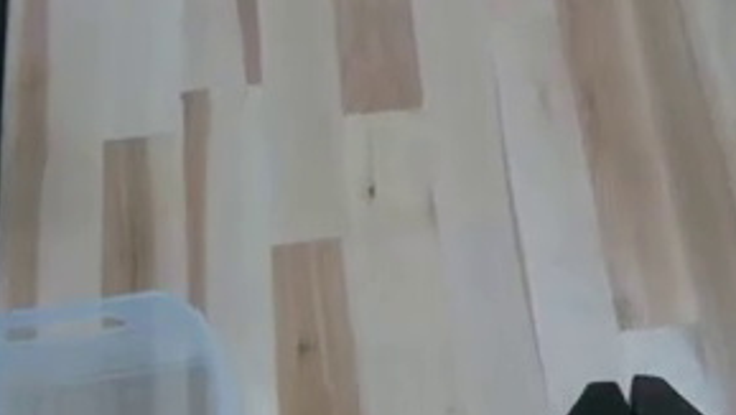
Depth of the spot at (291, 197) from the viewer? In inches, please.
Roughly 18.9 inches.
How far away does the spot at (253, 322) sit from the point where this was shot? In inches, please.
17.9 inches, roughly.
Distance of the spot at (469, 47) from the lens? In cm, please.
Roughly 50.7 centimeters.
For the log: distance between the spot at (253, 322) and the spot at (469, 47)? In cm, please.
Approximately 20.6 centimeters.
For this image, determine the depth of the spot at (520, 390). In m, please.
The depth is 0.417 meters.
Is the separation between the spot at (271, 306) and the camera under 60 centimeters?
Yes
